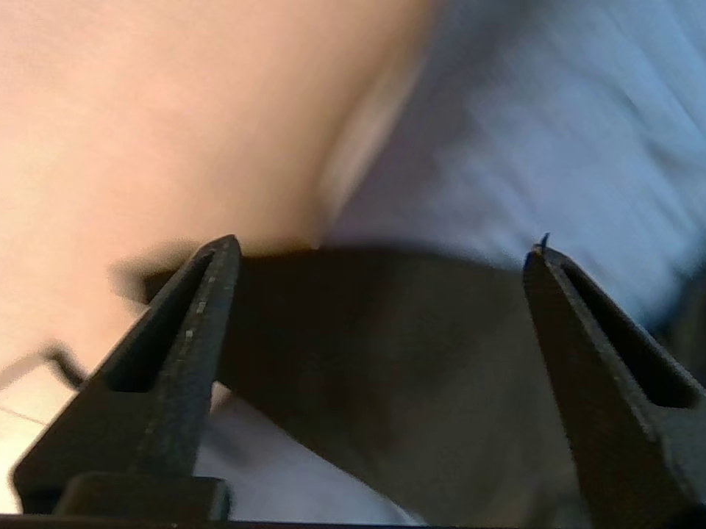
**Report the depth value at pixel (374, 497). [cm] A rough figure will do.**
36 centimeters

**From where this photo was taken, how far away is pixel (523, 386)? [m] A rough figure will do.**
0.38 meters

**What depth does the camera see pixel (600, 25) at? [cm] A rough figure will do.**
40 centimeters

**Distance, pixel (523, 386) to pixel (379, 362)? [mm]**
120 millimeters

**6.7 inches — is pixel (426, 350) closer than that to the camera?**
no

